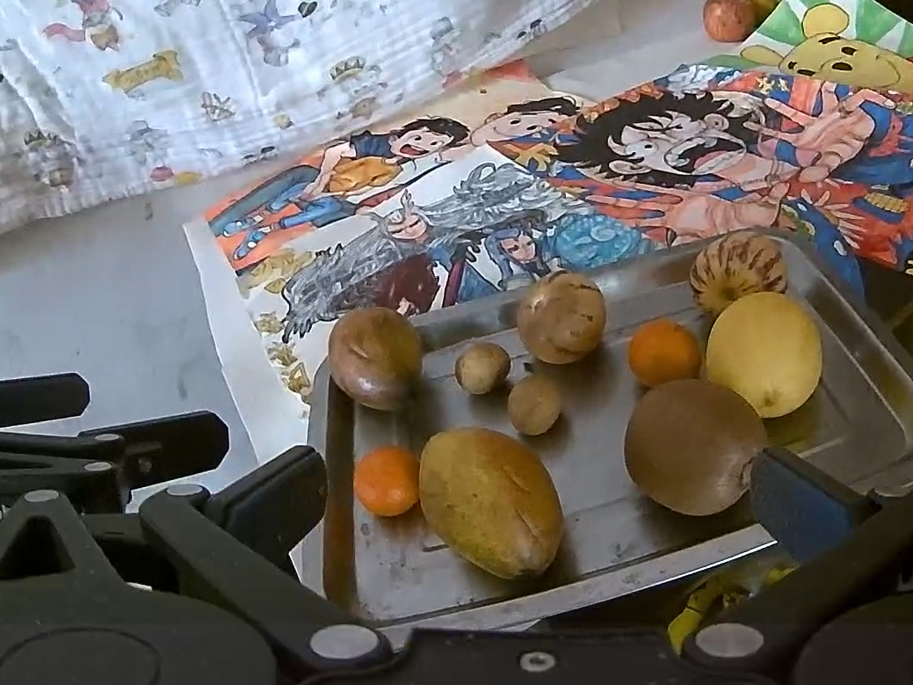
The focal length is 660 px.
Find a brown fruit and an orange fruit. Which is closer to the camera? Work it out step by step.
Brown fruit: pixel (377, 353), depth ≈ 32.5 cm
Orange fruit: pixel (387, 476), depth ≈ 28.9 cm
Compare the depths: 28.9 < 32.5
Answer: orange fruit
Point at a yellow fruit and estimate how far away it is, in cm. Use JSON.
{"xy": [762, 348], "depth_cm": 27.7}
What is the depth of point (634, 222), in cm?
45.5
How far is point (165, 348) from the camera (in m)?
0.643
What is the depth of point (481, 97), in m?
0.675
